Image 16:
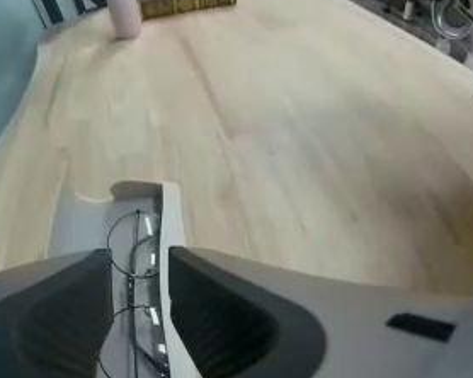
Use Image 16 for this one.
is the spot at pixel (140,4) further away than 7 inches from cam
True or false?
True
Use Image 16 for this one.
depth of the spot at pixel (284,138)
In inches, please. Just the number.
10.6
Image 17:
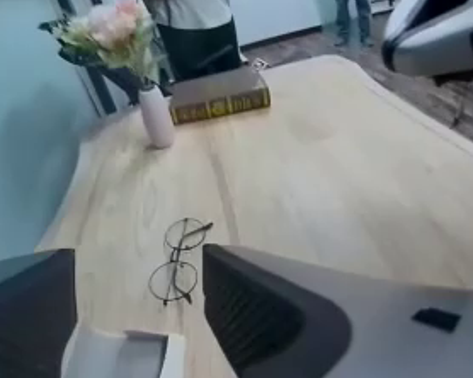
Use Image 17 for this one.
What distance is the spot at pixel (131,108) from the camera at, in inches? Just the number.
27.1
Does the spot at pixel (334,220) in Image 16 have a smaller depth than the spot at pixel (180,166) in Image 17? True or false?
True
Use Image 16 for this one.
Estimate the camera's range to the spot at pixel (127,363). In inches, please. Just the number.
5.5
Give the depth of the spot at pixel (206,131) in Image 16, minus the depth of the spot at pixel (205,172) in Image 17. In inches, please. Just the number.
-6.5
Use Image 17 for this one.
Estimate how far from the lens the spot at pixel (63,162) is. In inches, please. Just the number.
37.7
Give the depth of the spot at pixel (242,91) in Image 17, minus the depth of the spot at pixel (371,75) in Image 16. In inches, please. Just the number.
8.0
